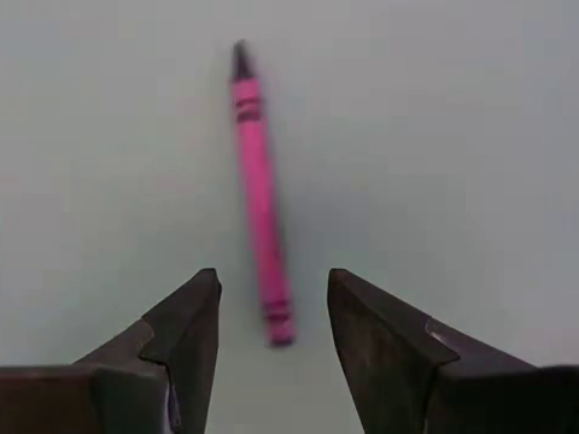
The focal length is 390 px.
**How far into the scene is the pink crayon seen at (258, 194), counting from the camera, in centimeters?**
10.2 centimeters, roughly.

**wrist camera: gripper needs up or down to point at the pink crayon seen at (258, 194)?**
Up, toward the pink crayon seen at (258, 194).

